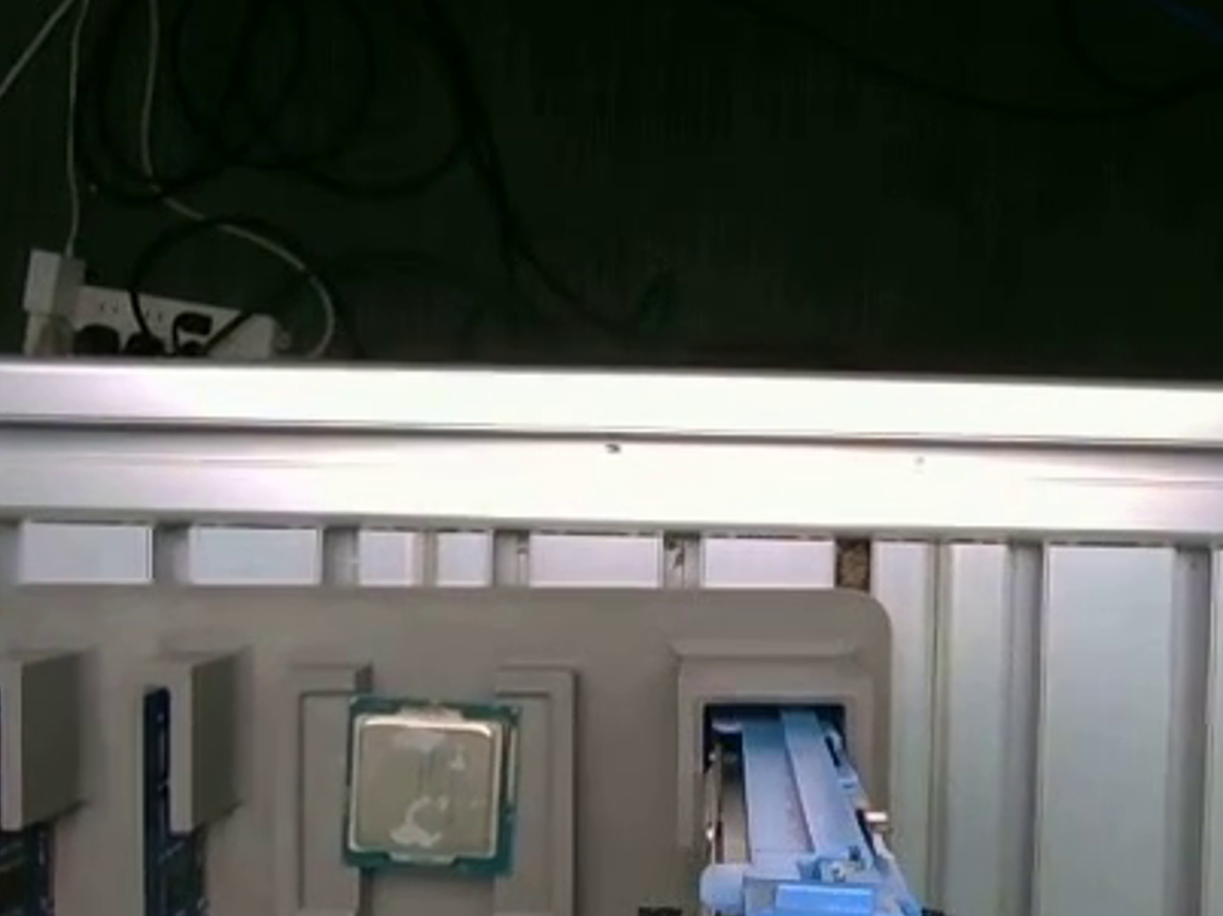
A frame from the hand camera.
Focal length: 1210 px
### Looking from the camera, where would a wedge on the processor chip at x=427, y=783 stop it from drifting sideways into the disk, left or right? Return JSON.
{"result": "right"}

### When the disk is dragged toward the photo's centre, which side of it leads, left or right? Return JSON.
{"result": "left"}

